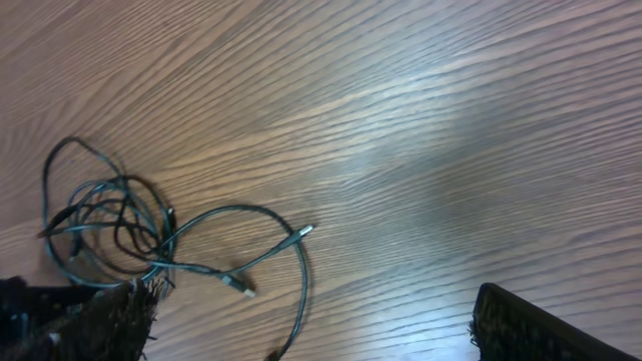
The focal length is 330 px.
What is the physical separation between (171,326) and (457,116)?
0.407 metres

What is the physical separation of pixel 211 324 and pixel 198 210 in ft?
0.458

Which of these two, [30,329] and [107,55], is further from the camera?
[107,55]

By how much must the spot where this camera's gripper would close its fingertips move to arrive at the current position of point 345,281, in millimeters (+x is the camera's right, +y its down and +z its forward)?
(27, 66, 226)

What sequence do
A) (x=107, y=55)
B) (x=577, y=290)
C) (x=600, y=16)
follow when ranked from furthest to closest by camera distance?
1. (x=107, y=55)
2. (x=577, y=290)
3. (x=600, y=16)

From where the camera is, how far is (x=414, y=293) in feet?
0.986

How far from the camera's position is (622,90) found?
23.0cm

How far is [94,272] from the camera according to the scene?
43.5cm

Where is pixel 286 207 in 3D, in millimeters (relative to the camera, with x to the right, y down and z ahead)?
(-32, 29, 329)

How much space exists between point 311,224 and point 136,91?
0.815 ft

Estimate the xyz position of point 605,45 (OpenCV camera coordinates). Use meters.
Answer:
(0.204, -0.095, 0.229)

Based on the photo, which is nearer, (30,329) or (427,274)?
(427,274)

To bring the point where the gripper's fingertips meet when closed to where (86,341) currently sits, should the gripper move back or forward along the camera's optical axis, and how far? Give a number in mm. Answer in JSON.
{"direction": "back", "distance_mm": 28}

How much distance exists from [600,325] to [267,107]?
337 millimetres

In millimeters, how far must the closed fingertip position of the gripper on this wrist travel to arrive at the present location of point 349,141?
217

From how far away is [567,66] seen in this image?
238 millimetres

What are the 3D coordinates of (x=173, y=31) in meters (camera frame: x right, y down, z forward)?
(-0.152, -0.154, 0.339)

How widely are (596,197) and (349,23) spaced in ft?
0.786

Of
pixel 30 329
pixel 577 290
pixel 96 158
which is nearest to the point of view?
pixel 577 290

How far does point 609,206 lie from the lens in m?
0.243

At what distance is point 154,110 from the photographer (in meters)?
0.362

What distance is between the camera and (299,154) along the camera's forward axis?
1.036 feet

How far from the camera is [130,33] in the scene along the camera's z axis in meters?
0.356

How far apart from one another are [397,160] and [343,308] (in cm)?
15.8

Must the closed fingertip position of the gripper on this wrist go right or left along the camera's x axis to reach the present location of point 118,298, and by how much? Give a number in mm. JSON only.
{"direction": "left", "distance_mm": 48}

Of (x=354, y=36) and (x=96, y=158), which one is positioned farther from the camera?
(x=96, y=158)

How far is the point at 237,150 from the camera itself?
1.105 feet
